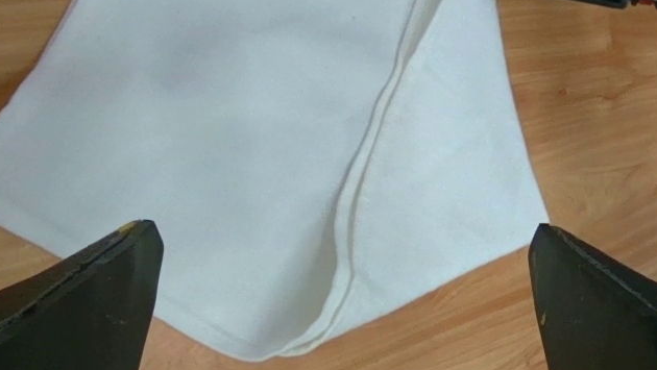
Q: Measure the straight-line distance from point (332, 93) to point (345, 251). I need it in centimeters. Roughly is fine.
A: Approx. 9 cm.
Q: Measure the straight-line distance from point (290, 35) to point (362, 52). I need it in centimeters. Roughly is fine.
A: Approx. 5 cm.
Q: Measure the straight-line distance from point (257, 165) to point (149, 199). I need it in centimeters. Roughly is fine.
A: Approx. 6 cm.
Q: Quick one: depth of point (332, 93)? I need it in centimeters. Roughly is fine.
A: Approx. 38 cm.
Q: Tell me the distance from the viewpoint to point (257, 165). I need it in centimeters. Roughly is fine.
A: Approx. 36 cm.
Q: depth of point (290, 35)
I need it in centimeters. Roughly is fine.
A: Approx. 36 cm.
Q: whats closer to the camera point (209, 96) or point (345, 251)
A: Point (209, 96).
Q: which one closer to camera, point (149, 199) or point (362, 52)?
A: Point (149, 199).
